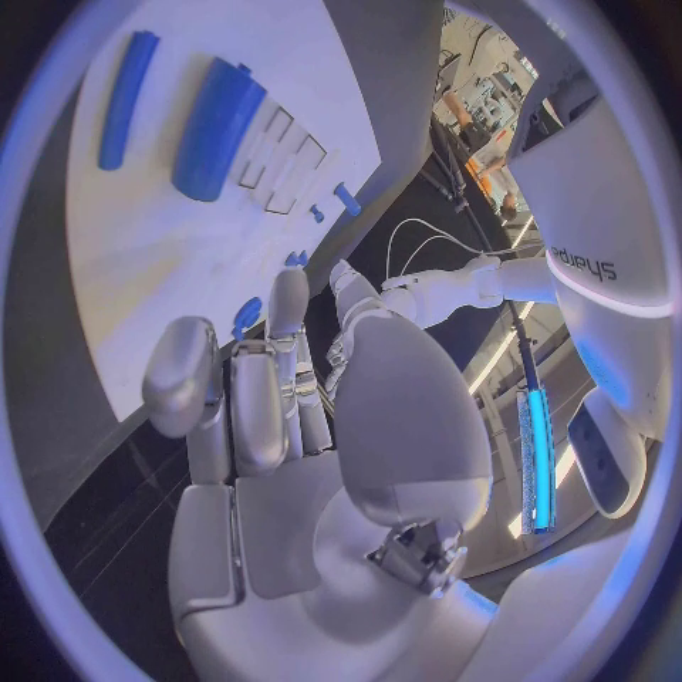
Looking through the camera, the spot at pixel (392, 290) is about 38.1 centimetres away.
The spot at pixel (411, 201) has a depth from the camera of 64.6 centimetres.
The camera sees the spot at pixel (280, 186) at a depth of 14.3 centimetres.
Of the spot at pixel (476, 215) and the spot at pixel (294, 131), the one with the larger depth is the spot at pixel (476, 215).
